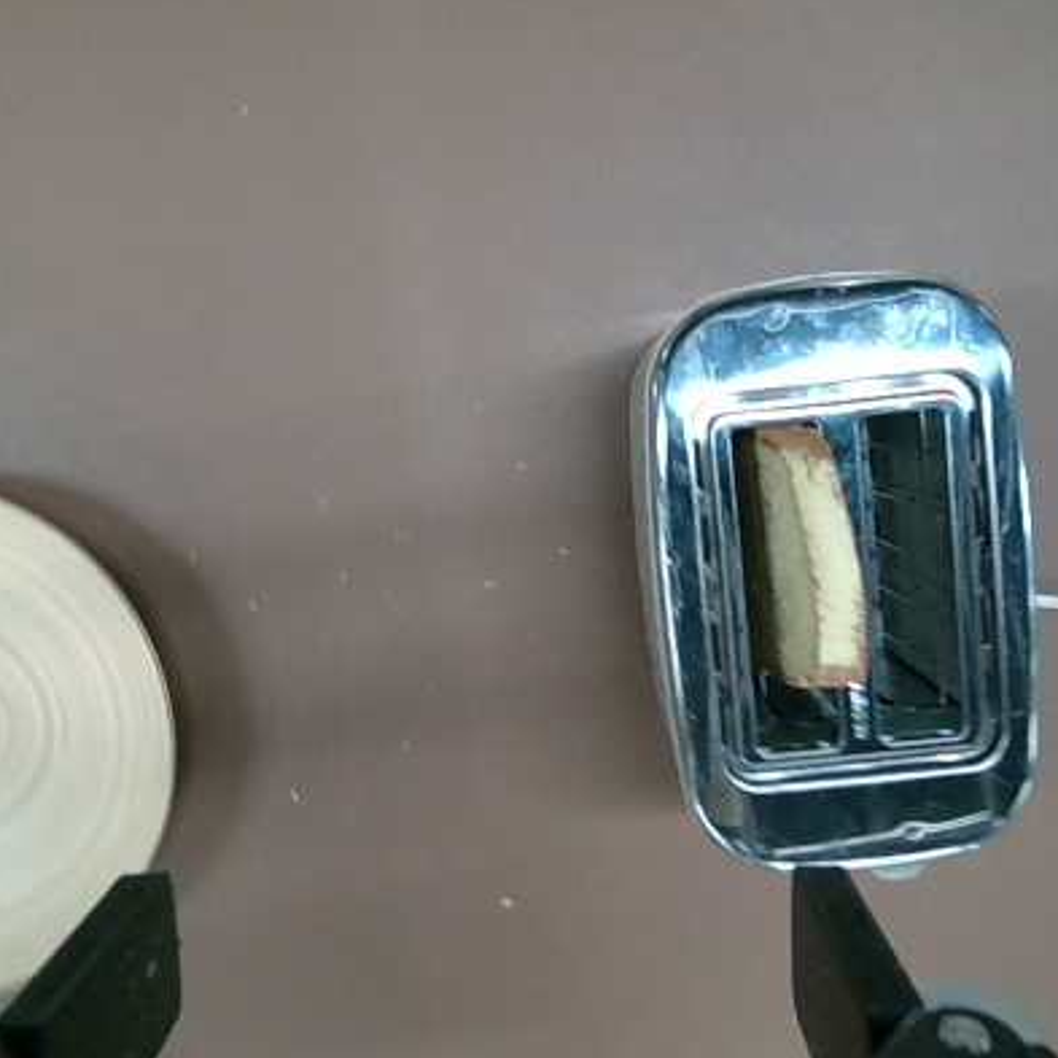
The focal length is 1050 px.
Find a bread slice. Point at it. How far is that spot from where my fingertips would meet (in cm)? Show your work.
Where the fingertips would meet: at (487, 887), depth ≈ 16.4 cm
Bread slice: at (798, 529), depth ≈ 38.7 cm
Forward = object depth - fingertip depth = 38.7 - 16.4 = 22.3 cm
Right of the fingertips ≈ 10.1 cm
Down from the fingertips ≈ -5.2 cm
Total distance = √(forward² + right² + down²) = √(22.3² + 10.1² + (-5.2)²) = 25.0 cm
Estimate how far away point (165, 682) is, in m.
0.592
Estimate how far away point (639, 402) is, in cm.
47.8
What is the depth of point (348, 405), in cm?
60.2
